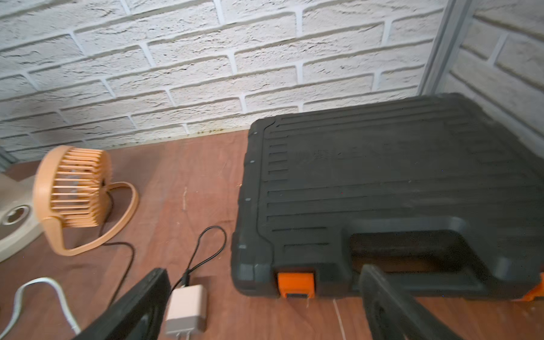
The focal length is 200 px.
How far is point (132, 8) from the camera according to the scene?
1.184 ft

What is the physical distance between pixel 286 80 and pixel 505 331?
472 millimetres

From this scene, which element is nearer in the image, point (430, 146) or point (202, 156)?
point (430, 146)

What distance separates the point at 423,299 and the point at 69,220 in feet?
1.699

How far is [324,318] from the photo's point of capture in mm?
238

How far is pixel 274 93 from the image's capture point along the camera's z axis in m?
0.487

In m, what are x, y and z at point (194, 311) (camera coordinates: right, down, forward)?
(-0.092, 0.156, 0.243)

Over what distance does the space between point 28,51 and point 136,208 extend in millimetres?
382

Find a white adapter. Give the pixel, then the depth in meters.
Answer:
[186,308], 0.246 meters

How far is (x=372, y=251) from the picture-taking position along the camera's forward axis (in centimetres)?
24.6

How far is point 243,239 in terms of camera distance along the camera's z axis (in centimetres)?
23.7

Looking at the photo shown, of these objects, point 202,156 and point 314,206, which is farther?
point 202,156

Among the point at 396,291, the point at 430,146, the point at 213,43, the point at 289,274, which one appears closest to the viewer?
the point at 396,291

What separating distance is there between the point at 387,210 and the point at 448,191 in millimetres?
72

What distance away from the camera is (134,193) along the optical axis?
41.5 centimetres

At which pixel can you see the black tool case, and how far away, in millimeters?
[392,180], 254 millimeters

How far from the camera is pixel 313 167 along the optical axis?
0.952ft

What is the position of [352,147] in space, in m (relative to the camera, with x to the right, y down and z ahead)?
(0.117, -0.031, 0.302)

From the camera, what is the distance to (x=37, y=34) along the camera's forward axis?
15.00 inches

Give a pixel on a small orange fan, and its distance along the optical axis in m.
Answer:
[71,186], 0.318 m
